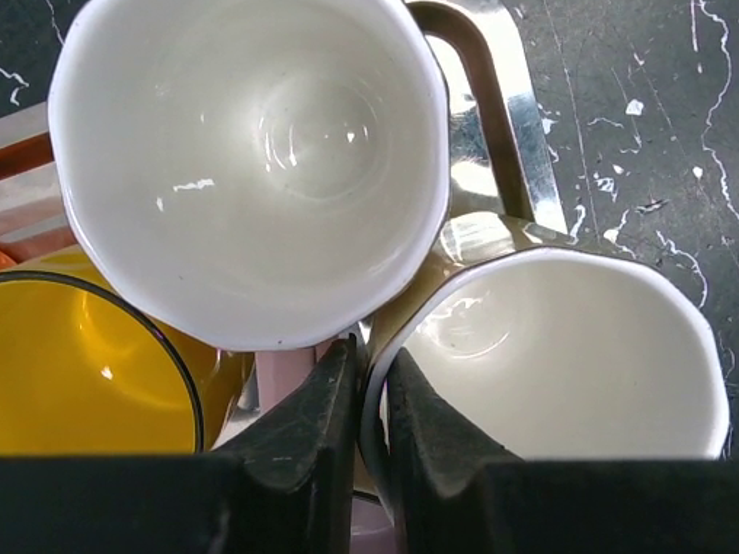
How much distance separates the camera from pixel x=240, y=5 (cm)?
12.5
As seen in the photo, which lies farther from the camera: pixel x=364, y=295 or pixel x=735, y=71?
pixel x=735, y=71
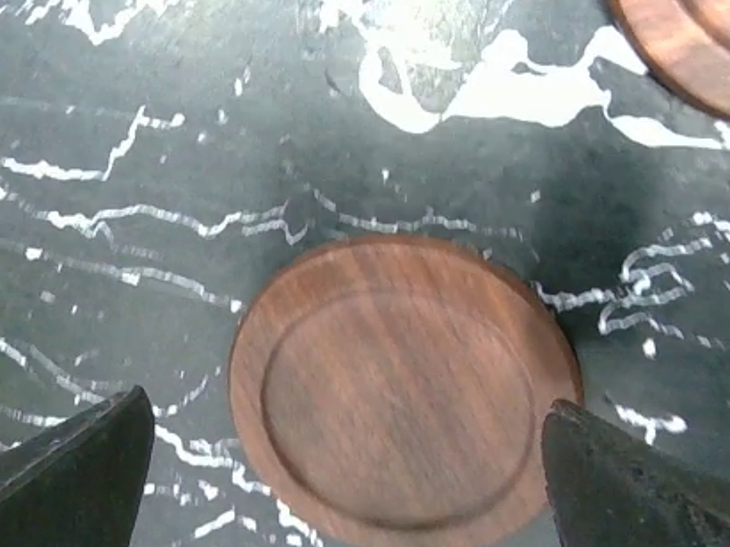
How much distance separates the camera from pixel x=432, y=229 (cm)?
16.2
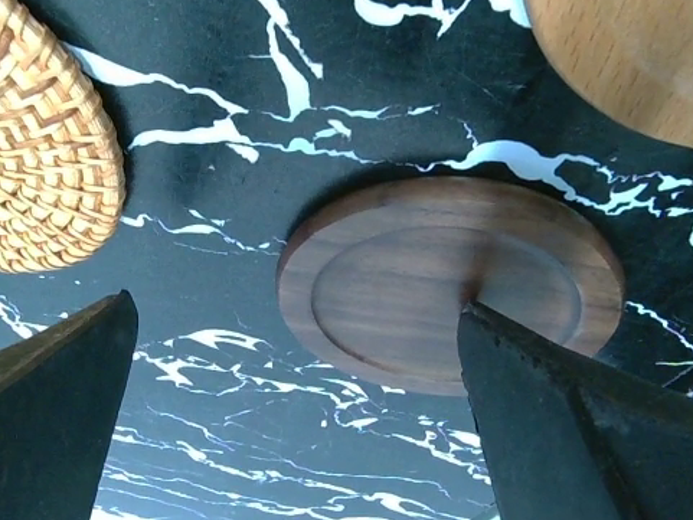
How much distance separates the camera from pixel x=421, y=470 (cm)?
25.5
